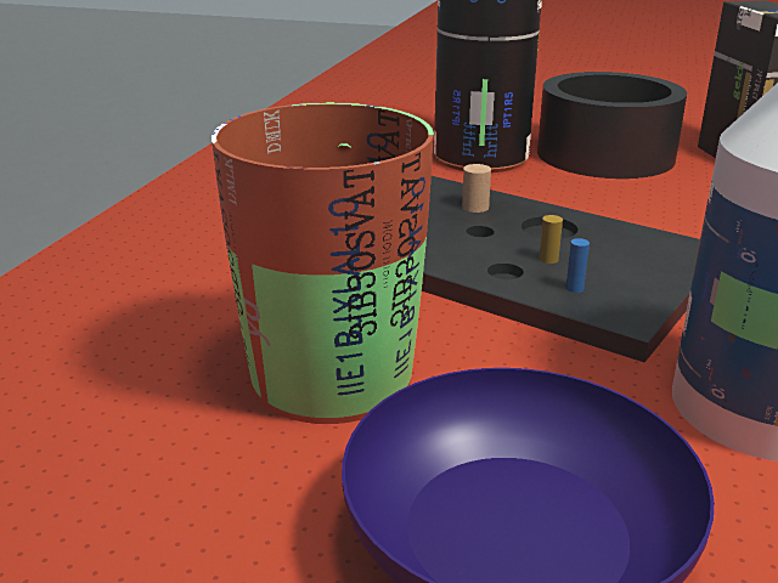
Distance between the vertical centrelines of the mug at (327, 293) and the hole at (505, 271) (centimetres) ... 11.1 centimetres
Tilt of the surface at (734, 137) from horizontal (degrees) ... 54 degrees
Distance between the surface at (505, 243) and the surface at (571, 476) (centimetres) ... 17.7 centimetres
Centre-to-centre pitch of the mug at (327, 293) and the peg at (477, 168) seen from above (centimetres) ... 17.5 centimetres
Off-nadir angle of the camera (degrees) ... 62 degrees
